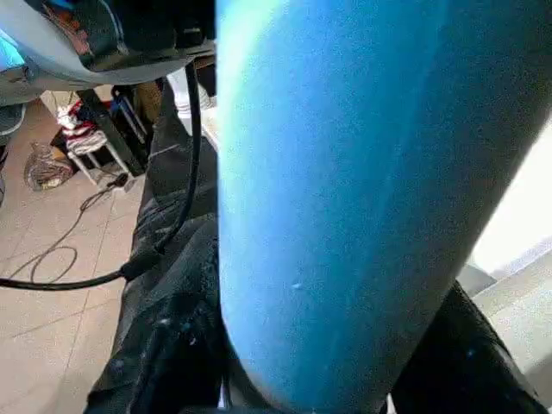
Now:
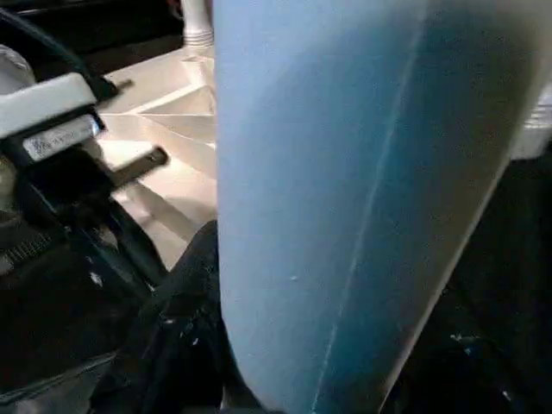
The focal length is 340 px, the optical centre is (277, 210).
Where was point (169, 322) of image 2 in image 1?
on the gripper
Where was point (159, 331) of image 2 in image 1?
on the gripper
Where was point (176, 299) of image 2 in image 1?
on the gripper
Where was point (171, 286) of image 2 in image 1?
on the gripper
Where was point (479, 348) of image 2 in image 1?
on the gripper
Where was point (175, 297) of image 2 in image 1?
on the gripper
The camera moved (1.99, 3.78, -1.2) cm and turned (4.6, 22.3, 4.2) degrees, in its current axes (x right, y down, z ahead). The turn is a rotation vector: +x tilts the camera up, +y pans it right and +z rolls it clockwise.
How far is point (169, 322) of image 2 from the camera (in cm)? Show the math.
Match in image 1: it moves with the camera, so can't triangulate
Depth: about 6.4 cm
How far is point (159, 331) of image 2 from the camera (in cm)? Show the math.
Match in image 1: it moves with the camera, so can't triangulate
Depth: about 6.2 cm
